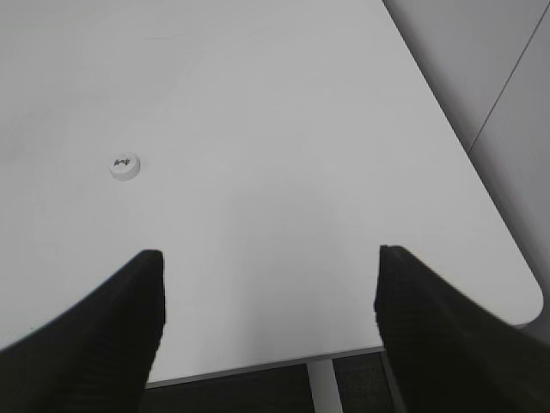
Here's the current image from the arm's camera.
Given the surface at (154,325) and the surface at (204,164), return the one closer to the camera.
surface at (154,325)
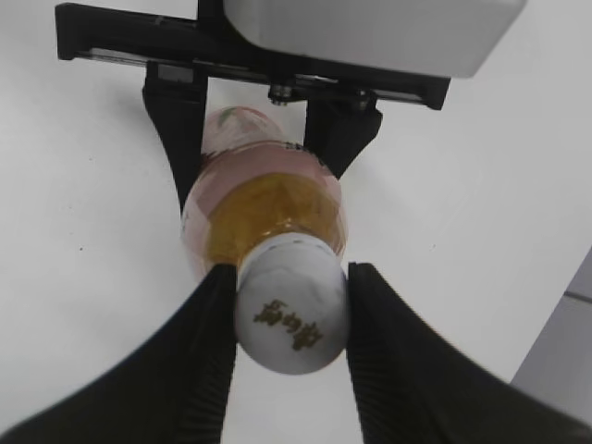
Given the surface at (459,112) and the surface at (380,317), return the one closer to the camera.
surface at (380,317)
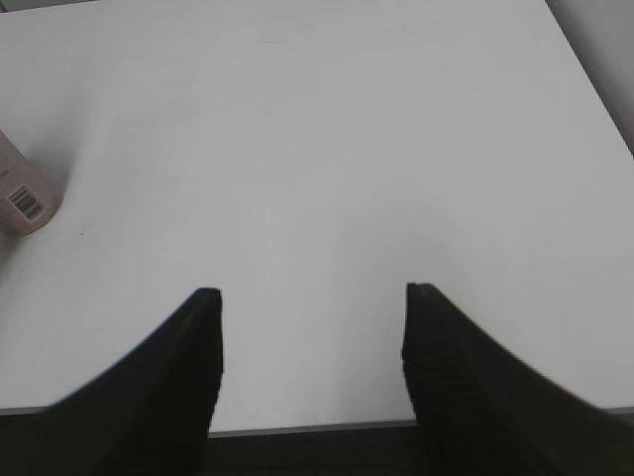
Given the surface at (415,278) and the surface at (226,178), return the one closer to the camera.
surface at (415,278)
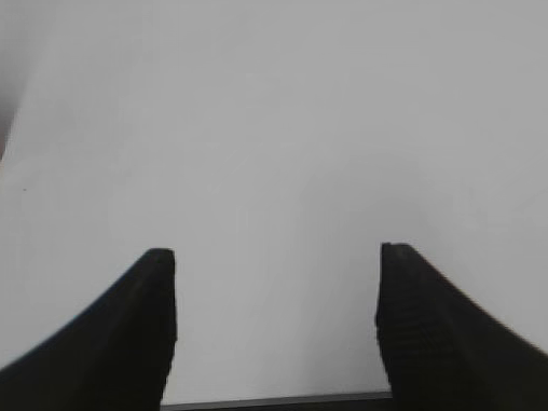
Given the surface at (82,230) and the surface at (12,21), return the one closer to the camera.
surface at (82,230)
